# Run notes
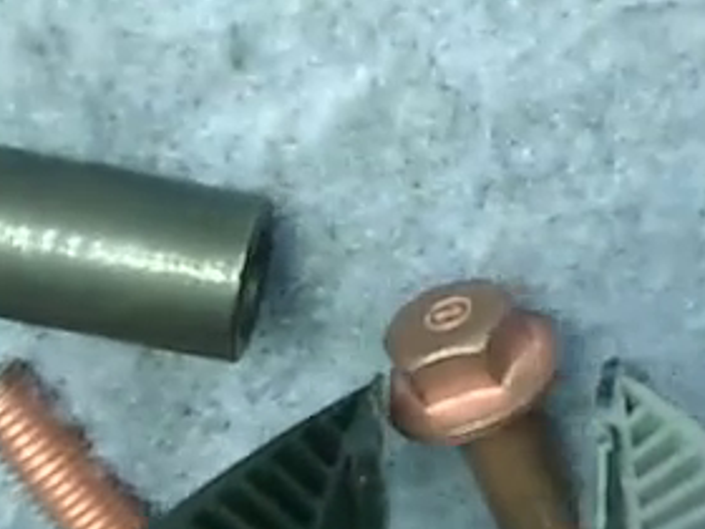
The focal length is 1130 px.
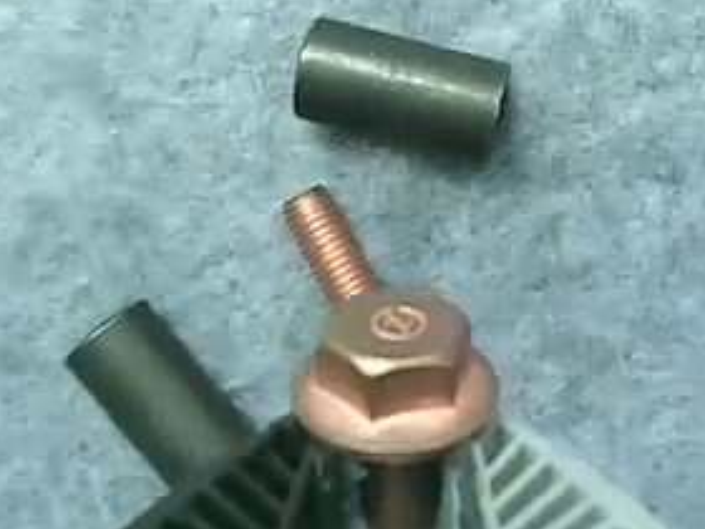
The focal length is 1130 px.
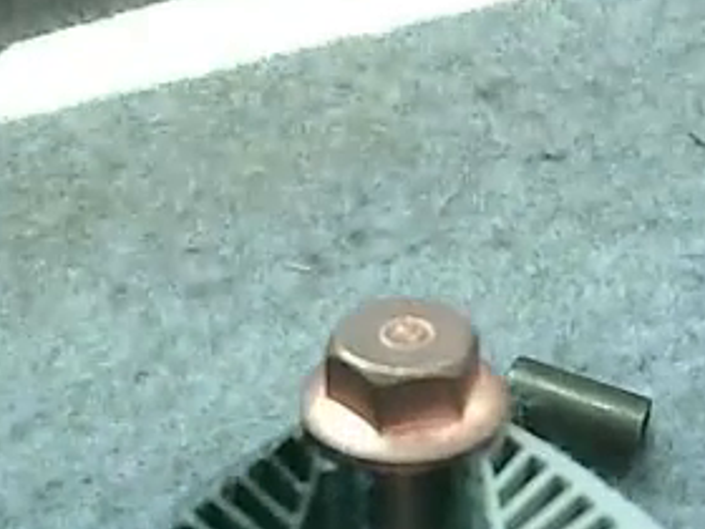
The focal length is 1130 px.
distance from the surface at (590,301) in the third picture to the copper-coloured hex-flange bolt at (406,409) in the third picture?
About 19.8 centimetres.

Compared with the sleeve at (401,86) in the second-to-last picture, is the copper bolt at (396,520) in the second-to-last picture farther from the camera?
No.

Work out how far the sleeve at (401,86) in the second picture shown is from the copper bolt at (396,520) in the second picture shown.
About 8.9 centimetres.

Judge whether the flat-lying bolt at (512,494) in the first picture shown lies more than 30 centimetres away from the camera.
No.

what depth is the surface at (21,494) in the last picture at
About 29.0 centimetres.

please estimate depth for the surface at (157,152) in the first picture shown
About 12.5 centimetres.

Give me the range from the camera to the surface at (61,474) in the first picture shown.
About 13.5 centimetres.

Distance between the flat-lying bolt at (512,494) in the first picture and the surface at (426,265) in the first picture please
About 2.7 centimetres.

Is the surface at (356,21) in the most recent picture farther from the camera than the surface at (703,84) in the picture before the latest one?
Yes.

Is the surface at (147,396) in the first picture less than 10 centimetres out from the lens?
No.

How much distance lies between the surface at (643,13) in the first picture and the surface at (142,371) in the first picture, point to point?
About 7.0 centimetres.

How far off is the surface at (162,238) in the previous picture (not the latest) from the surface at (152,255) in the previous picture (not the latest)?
About 0.4 centimetres.

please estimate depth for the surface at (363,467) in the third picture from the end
About 11.7 centimetres.

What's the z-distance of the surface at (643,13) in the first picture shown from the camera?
About 11.2 centimetres.

